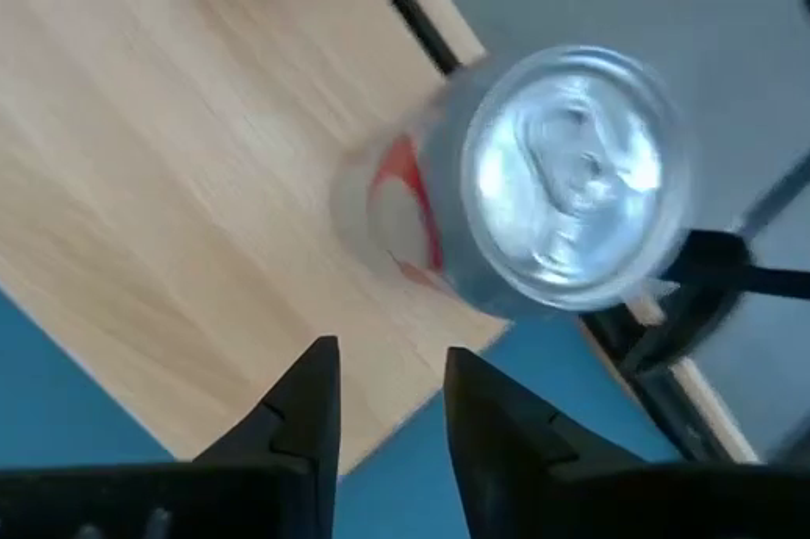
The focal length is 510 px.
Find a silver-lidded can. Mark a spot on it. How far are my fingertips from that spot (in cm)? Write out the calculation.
Where the fingertips would meet: pixel (397, 370), depth: about 10.9 cm
Silver-lidded can: pixel (527, 200), depth: about 11.2 cm
Ahead = object depth - fingertip depth = 11.2 - 10.9 = 0.3 cm
Right of the fingertips: about 2.9 cm
Down from the fingertips: about -3.7 cm
Distance = sqrt(ahead^2 + right^2 + down^2) = sqrt(0.3^2 + 2.9^2 + (-3.7)^2) = 4.7 cm
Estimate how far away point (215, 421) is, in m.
0.22
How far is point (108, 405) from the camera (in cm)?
25.4
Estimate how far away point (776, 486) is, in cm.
3.7
